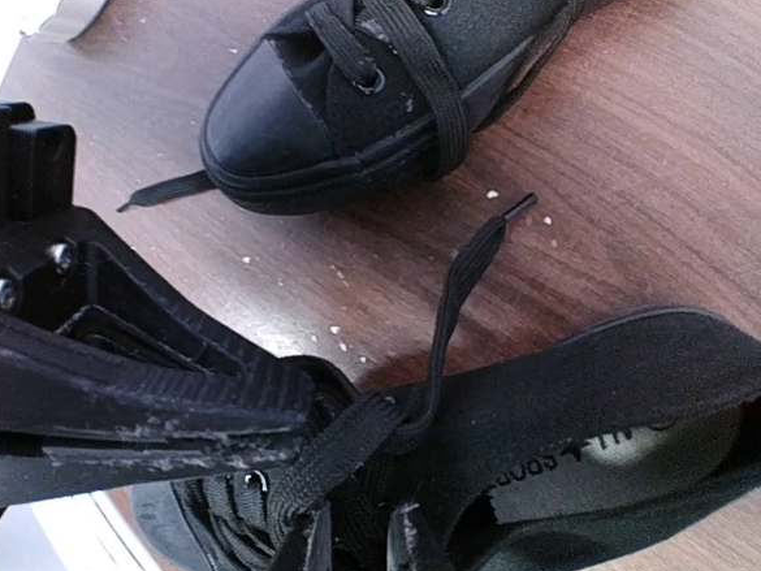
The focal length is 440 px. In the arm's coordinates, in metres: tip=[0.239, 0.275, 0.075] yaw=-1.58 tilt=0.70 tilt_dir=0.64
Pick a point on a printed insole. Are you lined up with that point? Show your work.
Printed insole: pixel (628, 466)
Where the gripper would land if it went straight down: (358, 517)
Error right in the image ~ 0.065 m
Error up in the image ~ 0.002 m
Image right, in the arm's axes = (cos(yaw), sin(yaw)) = (cos(-1.58), sin(-1.58)) = (-0.009, -1.000)
Image up, in the arm's axes = (-sin(yaw), cos(yaw)) = (1.000, -0.009)
Move = error right * image right + error up * image up = 0.065 * (-0.009, -1.000) + 0.002 * (1.000, -0.009) = (0.001, -0.065) m
Goal = tip + move = (0.239, 0.275) + (0.001, -0.065) = (0.240, 0.210) m
Distance to move = sqrt(0.001**2 + (-0.065)**2) = 0.065 m
Lined up (within 0.02 m)? 0.065 >= 0.02, so no
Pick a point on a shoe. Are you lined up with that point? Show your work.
Shoe: pixel (363, 95)
Where the gripper would land if it went straight down: (358, 517)
Error right in the image ~ -0.005 m
Error up in the image ~ 0.113 m
Image right, in the arm's axes = (cos(yaw), sin(yaw)) = (cos(-1.58), sin(-1.58)) = (-0.009, -1.000)
Image up, in the arm's axes = (-sin(yaw), cos(yaw)) = (1.000, -0.009)
Move = error right * image right + error up * image up = -0.005 * (-0.009, -1.000) + 0.113 * (1.000, -0.009) = (0.113, 0.004) m
Goal = tip + move = (0.239, 0.275) + (0.113, 0.004) = (0.352, 0.279) m
Distance to move = sqrt(0.113**2 + 0.004**2) = 0.113 m
Lined up (within 0.02 m)? 0.113 >= 0.02, so no
